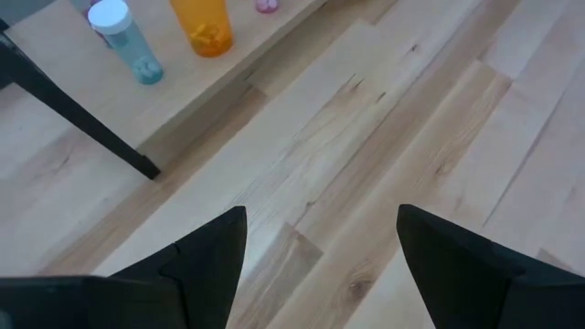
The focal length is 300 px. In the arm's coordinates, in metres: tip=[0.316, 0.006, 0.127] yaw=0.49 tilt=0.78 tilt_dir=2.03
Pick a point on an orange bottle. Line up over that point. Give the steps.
Orange bottle: pixel (197, 18)
Where the gripper would land: (305, 264)
Gap right in the image ≈ -0.083 m
Gap up in the image ≈ 0.171 m
Image right, in the arm's axes = (cos(yaw), sin(yaw)) = (cos(0.49), sin(0.49)) = (0.882, 0.471)
Image up, in the arm's axes = (-sin(yaw), cos(yaw)) = (-0.471, 0.882)
Move = gap right × image right + gap up × image up = -0.083 × (0.882, 0.471) + 0.171 × (-0.471, 0.882) = (-0.154, 0.112) m
Goal = tip + move = (0.316, 0.006) + (-0.154, 0.112) = (0.162, 0.118) m
Length of the move = √((-0.154)² + 0.112²) = 0.190 m
Lined up to begin with (within 0.02 m)? 0.190 ≥ 0.02, so no
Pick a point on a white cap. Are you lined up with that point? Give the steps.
White cap: pixel (108, 15)
Where the gripper would land: (305, 264)
Gap right in the image ≈ -0.135 m
Gap up in the image ≈ 0.148 m
Image right, in the arm's axes = (cos(yaw), sin(yaw)) = (cos(0.49), sin(0.49)) = (0.882, 0.471)
Image up, in the arm's axes = (-sin(yaw), cos(yaw)) = (-0.471, 0.882)
Move = gap right × image right + gap up × image up = -0.135 × (0.882, 0.471) + 0.148 × (-0.471, 0.882) = (-0.189, 0.067) m
Goal = tip + move = (0.316, 0.006) + (-0.189, 0.067) = (0.127, 0.073) m
Length of the move = √((-0.189)² + 0.067²) = 0.201 m
Lined up (within 0.02 m)? 0.201 ≥ 0.02, so no
